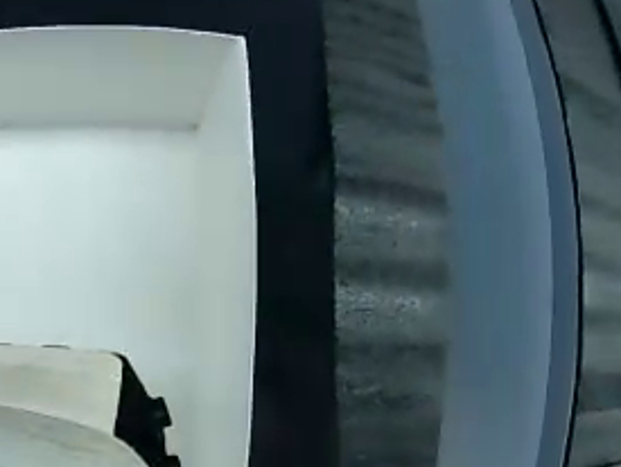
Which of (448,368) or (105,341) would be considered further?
(448,368)

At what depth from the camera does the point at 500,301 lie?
27.04 inches

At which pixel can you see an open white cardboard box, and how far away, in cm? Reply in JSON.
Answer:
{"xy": [1, 240], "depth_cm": 30.3}

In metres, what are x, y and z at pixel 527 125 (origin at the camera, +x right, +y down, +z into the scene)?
(0.333, -0.176, 0.663)

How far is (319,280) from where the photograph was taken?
396 millimetres

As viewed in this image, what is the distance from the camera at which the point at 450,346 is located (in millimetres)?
443

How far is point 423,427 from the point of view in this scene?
0.419 metres

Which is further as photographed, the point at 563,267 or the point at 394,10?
the point at 563,267

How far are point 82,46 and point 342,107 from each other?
0.253 meters

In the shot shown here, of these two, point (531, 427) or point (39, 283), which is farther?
point (531, 427)

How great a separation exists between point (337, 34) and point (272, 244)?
23.0 cm

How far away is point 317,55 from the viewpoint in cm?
43.8

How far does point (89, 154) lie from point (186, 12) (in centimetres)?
16.6

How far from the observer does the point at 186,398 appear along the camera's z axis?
334 mm

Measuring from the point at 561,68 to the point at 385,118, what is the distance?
0.383 meters

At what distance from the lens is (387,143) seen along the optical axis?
449mm

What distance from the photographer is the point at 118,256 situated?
335 millimetres

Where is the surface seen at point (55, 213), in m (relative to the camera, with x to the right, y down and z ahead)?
(-0.188, -0.022, 0.323)
